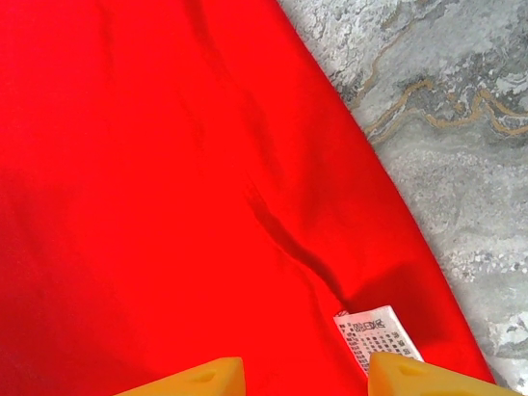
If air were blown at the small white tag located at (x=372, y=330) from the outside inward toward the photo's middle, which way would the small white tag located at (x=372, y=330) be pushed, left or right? Left
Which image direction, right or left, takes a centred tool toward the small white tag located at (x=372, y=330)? Right
